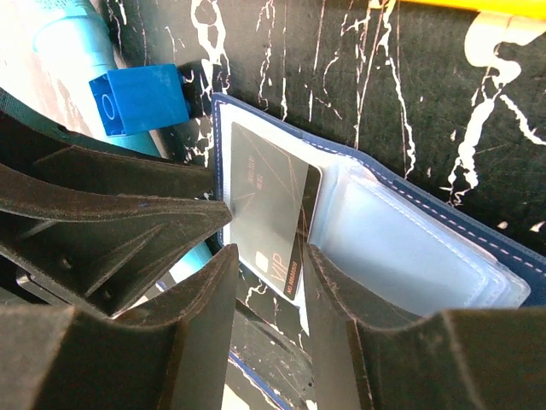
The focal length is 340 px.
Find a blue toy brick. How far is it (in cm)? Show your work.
Position in the image: (139, 98)
Endpoints: (132, 68), (146, 129)
Apparent size = √((146 − 132)² + (129 − 68)²) = 63 px
True size ≈ 3.1 cm
Depth = focal length × true size / apparent size = 340 × 3.1 / 63 = 16.7 cm
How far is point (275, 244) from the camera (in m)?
0.170
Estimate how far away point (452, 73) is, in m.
0.095
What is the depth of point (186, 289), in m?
0.093
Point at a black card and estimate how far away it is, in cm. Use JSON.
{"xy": [274, 184], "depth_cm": 15.1}
